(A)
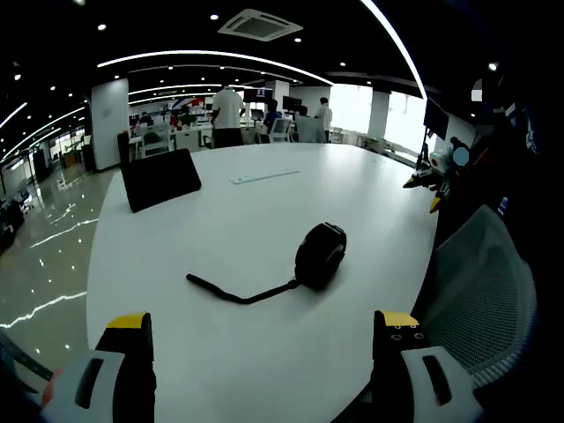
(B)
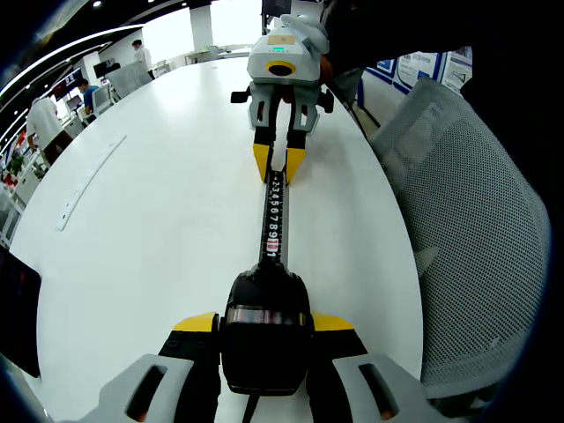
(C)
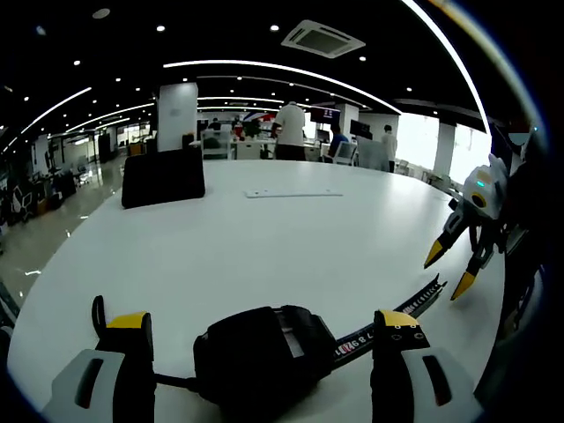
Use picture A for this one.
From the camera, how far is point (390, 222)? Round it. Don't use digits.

forty-four centimetres

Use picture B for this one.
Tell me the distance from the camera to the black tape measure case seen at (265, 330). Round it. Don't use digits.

seven centimetres

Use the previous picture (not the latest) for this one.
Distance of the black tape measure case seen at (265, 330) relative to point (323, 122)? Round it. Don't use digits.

thirty-nine centimetres

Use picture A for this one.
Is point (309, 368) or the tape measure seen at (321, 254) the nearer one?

point (309, 368)

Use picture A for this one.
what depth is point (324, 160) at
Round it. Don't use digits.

ninety-two centimetres

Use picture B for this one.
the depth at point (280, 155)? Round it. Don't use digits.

twenty-seven centimetres

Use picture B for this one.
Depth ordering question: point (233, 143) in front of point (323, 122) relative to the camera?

yes

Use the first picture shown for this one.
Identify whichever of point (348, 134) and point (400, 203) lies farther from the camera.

point (348, 134)

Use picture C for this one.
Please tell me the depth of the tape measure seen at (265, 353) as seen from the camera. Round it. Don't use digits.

six centimetres

